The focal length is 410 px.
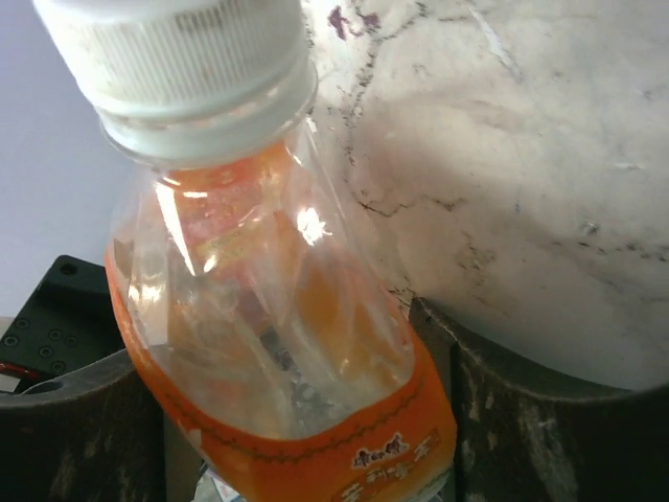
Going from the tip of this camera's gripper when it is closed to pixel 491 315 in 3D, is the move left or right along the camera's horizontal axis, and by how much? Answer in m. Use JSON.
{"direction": "right", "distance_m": 0.051}

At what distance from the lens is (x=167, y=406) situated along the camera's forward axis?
0.084m

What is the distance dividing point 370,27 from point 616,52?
66 mm

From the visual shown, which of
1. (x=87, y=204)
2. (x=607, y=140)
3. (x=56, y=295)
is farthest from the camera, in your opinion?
(x=87, y=204)

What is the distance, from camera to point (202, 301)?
0.316 feet

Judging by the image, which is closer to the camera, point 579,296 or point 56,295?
point 579,296

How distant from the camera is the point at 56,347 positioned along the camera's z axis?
0.669 ft

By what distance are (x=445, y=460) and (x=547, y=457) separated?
3.9 centimetres

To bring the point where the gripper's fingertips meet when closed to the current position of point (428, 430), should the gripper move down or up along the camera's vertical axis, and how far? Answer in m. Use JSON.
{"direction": "down", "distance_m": 0.019}

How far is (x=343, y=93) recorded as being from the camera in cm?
13.7

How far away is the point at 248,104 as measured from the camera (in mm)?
84

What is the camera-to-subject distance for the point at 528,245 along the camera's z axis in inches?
3.85

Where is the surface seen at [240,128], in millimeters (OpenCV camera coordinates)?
(-20, -27, 86)

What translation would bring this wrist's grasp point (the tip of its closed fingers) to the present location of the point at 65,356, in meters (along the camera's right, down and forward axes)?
(-0.132, 0.032, 0.055)

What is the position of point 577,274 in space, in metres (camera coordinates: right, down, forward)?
(0.053, 0.005, 0.090)

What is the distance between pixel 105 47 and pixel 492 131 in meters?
0.080

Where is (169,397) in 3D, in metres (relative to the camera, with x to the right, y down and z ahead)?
(-0.035, 0.030, 0.085)

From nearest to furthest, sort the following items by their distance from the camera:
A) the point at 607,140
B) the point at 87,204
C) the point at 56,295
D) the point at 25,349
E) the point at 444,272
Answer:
the point at 607,140
the point at 444,272
the point at 25,349
the point at 56,295
the point at 87,204

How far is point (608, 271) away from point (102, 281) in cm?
23.4

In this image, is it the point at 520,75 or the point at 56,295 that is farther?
the point at 56,295

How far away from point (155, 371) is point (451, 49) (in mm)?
97

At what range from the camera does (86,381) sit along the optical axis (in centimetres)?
7.8

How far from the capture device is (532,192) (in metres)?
0.091

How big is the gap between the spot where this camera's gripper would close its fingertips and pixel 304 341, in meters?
0.054

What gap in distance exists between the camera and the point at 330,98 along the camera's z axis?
144 mm

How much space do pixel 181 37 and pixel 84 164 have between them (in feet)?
2.012
